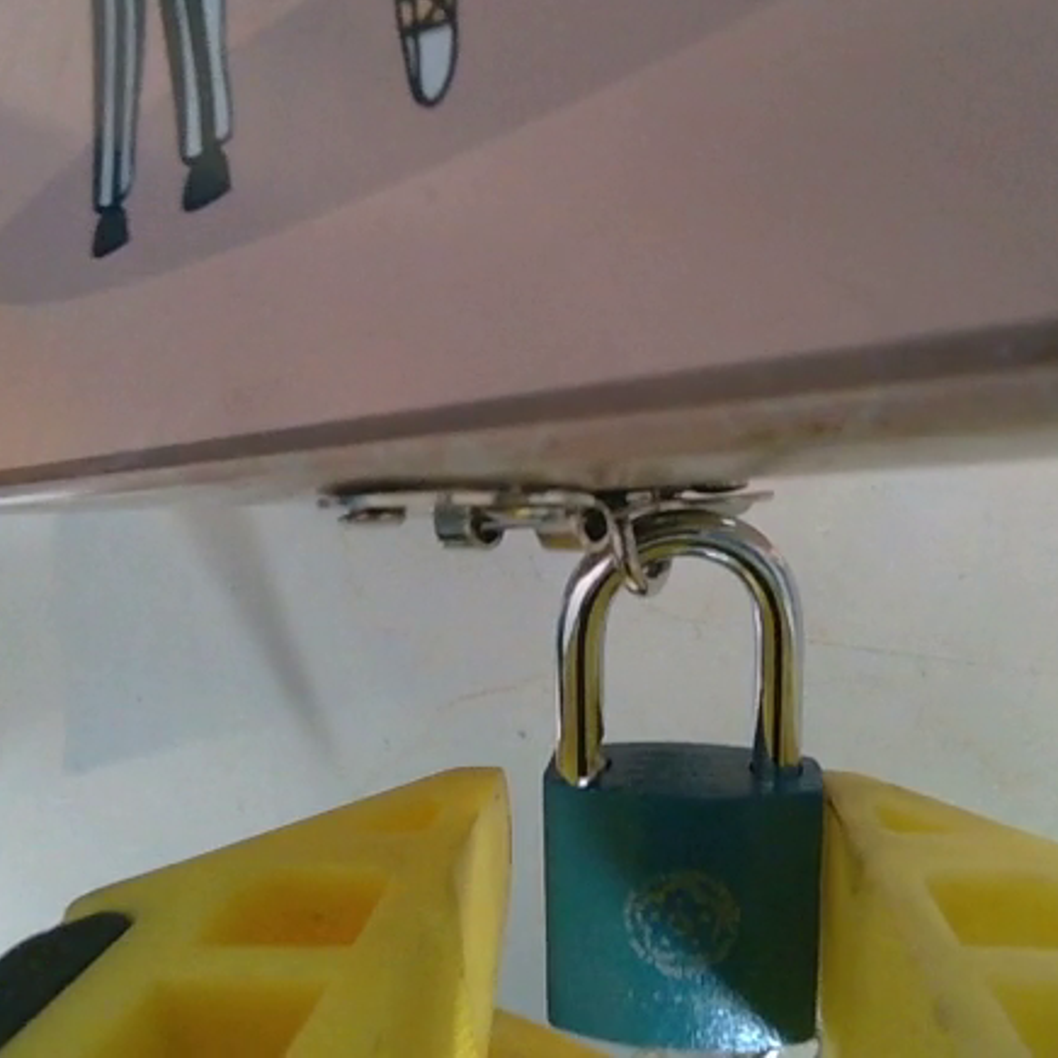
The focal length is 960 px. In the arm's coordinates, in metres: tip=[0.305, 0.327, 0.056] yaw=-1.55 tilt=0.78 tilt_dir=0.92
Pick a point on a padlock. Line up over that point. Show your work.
Padlock: pixel (685, 889)
Where the gripper would land: (657, 816)
Error right in the image ≈ 0.008 m
Error up in the image ≈ -0.002 m
Image right, in the arm's axes = (cos(yaw), sin(yaw)) = (cos(-1.55), sin(-1.55)) = (0.021, -1.000)
Image up, in the arm's axes = (-sin(yaw), cos(yaw)) = (1.000, 0.021)
Move = error right * image right + error up * image up = 0.008 * (0.021, -1.000) + (-0.002) * (1.000, 0.021) = (-0.002, -0.008) m
New position = tip + move = (0.305, 0.327) + (-0.002, -0.008) = (0.303, 0.319) m
Distance to move = sqrt((-0.002)^2 + (-0.008)^2) = 0.008 m
Already lined up (within 0.02 m)? 0.008 < 0.02, so yes
